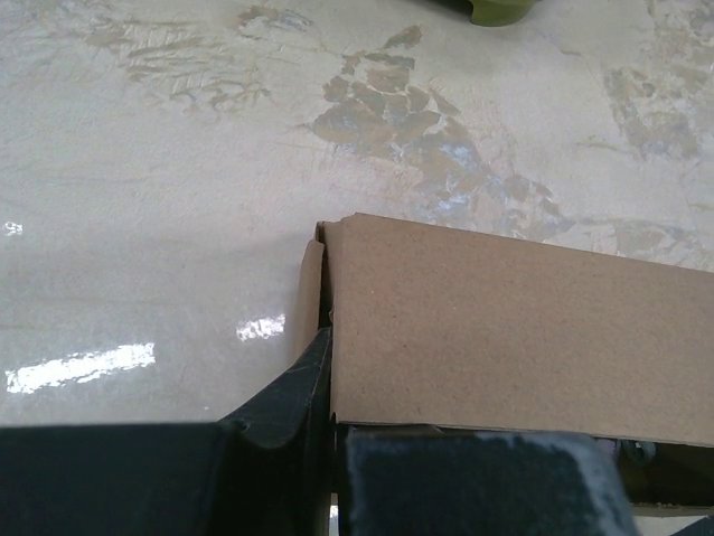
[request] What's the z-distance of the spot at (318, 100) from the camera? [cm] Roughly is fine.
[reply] 26 centimetres
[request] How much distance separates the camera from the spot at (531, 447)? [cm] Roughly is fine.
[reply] 3 centimetres
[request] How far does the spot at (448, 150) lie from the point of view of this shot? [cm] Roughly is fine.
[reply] 27 centimetres
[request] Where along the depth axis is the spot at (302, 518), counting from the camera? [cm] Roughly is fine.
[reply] 6 centimetres
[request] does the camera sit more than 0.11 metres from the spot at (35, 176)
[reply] yep
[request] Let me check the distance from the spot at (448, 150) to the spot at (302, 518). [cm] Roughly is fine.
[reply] 24 centimetres
